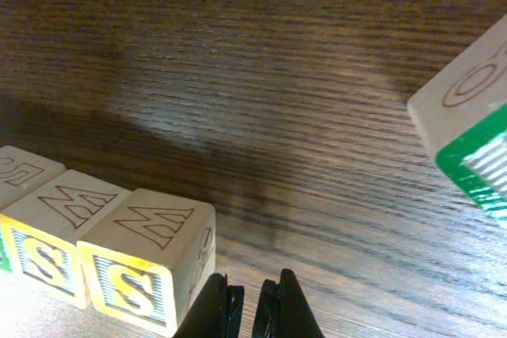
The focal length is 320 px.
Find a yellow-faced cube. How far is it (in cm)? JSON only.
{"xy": [48, 220], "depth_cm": 9.4}
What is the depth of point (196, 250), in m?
0.094
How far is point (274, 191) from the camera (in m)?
0.096
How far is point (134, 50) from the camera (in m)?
0.090
